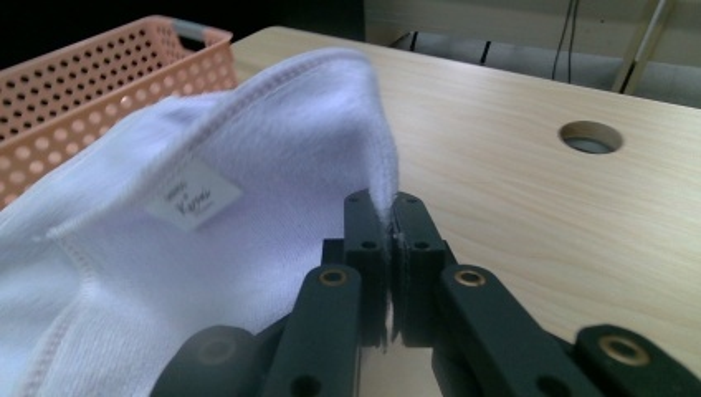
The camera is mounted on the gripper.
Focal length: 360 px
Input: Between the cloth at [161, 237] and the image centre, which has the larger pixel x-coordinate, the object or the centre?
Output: The centre.
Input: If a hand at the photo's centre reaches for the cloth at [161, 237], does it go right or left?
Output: Left.
